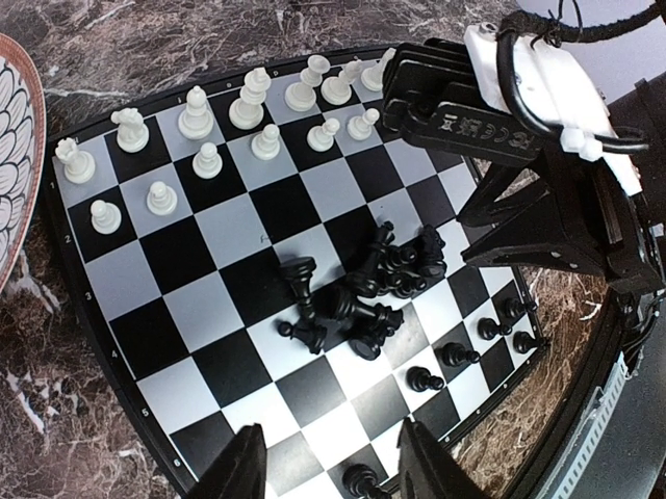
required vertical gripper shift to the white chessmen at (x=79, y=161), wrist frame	7 cm up
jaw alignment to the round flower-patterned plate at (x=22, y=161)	17 cm left, then 7 cm up
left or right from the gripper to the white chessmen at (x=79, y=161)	left
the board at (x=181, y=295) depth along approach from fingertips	8 cm
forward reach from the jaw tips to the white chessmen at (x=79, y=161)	9 cm
